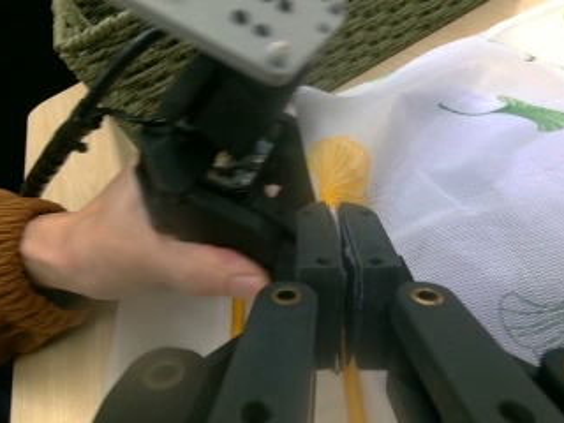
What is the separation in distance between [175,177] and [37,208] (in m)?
0.115

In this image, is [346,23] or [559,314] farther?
[346,23]

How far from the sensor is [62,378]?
0.233 meters

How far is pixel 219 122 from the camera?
12.7 cm

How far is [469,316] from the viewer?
0.063m

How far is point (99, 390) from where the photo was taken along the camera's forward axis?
22.1cm

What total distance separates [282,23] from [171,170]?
0.201 ft

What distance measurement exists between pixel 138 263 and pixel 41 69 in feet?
2.833

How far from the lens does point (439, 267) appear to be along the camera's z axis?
0.181 meters

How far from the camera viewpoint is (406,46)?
12.88 inches

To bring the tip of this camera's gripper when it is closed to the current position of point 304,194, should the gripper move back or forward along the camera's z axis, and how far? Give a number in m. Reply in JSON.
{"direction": "forward", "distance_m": 0.064}

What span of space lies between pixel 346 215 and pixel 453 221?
11.4cm

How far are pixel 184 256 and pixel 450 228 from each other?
13.0 centimetres

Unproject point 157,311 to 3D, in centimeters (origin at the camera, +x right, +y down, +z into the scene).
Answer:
(-7.6, 6.1, 23.9)

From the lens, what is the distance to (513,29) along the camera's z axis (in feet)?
0.979

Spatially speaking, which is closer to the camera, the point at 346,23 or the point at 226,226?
the point at 226,226

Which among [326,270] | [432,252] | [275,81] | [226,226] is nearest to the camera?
[326,270]

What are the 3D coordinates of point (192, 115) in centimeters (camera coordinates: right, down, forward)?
(-3.0, -3.3, 13.2)

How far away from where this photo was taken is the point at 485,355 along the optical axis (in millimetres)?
54

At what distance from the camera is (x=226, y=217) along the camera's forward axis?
0.140 meters

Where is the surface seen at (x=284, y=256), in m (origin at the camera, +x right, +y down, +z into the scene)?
(0.001, 0.017, 0.142)

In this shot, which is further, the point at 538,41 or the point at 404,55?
the point at 404,55

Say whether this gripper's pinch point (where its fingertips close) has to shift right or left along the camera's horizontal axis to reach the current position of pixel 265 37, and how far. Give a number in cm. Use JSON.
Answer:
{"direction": "left", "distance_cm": 1.9}

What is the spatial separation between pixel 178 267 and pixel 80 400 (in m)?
0.133

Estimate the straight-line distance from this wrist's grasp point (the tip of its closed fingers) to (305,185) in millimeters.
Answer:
67

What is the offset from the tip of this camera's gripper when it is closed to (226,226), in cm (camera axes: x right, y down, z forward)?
(-3.4, -0.1, 3.0)

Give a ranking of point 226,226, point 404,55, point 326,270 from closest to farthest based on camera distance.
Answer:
point 326,270 → point 226,226 → point 404,55
